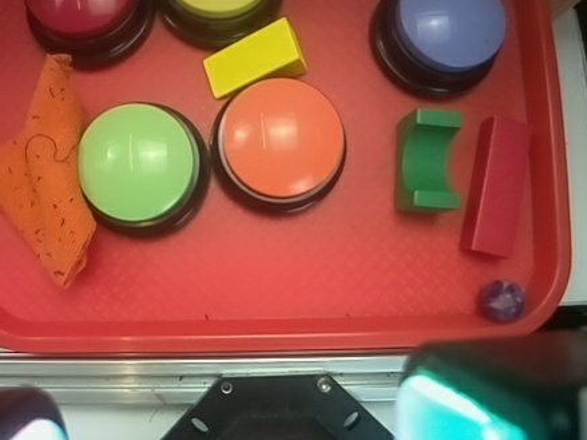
- how far between point x=376, y=115 and point x=530, y=244
I need it in mm. Answer in JSON.
- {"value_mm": 138}
- Find the dark green arch block. Give the pixel, then the depth in mm. Answer in JSON.
- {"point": [428, 162], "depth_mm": 299}
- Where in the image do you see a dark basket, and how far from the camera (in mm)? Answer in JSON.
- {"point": null, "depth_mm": null}
- Where in the image can you see a pale green button? Answer in JSON.
- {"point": [138, 165]}
- How far off is the red tray at x=272, y=298 from whoever took this picture? I need it in mm. Answer in JSON.
- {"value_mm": 288}
